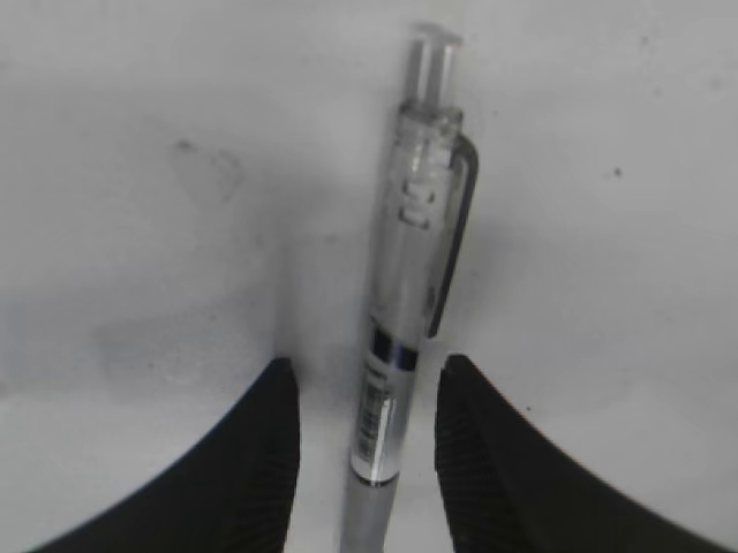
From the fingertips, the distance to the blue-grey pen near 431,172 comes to 5 cm.
